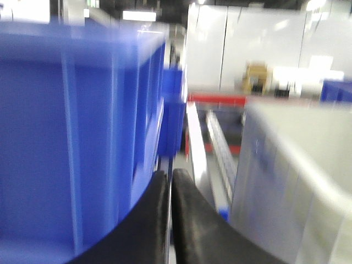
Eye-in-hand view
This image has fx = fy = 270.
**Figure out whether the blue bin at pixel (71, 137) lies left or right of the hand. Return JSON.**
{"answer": "left"}

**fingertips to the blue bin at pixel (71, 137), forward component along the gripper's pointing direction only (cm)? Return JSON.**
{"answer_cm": 6.7}

